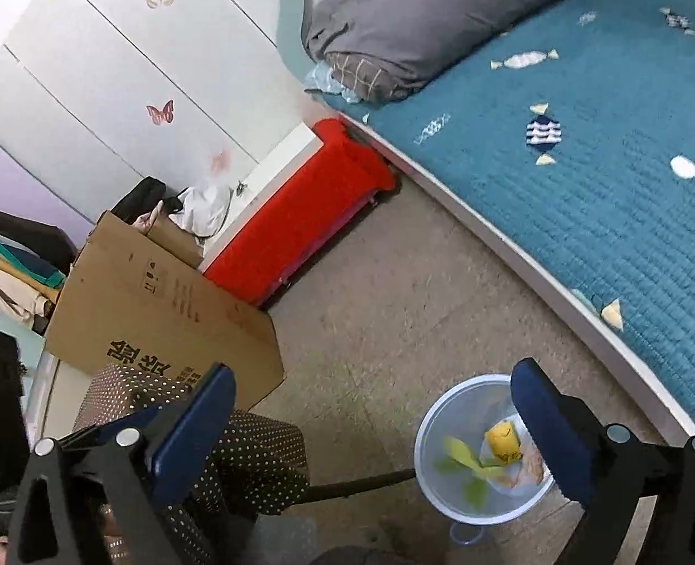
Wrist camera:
the cardboard box at (160, 302) depth estimate: 939 mm
front-most of the cup at (503, 442), the spot at (338, 361): the cup at (503, 442)
sensor-to-spot at (262, 346) distance: 1245 mm
